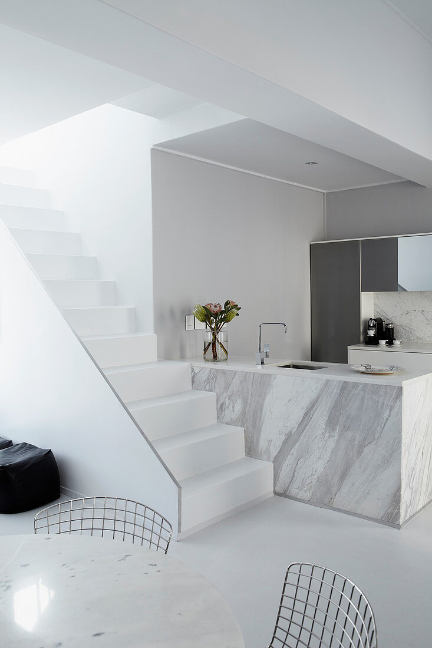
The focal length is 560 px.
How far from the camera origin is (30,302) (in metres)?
4.15

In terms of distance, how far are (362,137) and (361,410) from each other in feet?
5.55

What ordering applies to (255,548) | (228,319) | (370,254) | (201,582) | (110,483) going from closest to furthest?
(201,582)
(255,548)
(110,483)
(228,319)
(370,254)

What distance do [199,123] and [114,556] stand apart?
3.17 metres

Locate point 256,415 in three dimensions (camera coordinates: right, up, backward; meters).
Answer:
(0.30, -0.67, -4.12)

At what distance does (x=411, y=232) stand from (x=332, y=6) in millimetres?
3184

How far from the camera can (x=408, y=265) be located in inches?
213

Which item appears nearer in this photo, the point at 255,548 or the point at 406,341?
the point at 255,548

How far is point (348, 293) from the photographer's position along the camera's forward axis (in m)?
5.95

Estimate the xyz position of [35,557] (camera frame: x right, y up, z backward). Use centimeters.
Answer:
(-54, -69, -167)

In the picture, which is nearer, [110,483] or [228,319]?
[110,483]

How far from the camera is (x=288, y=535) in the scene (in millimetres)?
3316

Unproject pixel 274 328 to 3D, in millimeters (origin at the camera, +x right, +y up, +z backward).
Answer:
(599, -45, -5781)

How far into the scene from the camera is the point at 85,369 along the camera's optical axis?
376cm

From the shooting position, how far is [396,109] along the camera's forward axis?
3.58 m

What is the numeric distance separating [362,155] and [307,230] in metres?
2.28

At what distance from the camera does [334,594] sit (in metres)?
2.59

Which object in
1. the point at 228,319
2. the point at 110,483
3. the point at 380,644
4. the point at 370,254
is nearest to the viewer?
the point at 380,644

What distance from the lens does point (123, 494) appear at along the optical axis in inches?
144

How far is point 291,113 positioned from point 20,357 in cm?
272

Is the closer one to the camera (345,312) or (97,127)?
(97,127)

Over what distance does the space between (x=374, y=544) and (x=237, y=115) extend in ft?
9.16

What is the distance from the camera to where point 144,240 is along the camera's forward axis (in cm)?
465
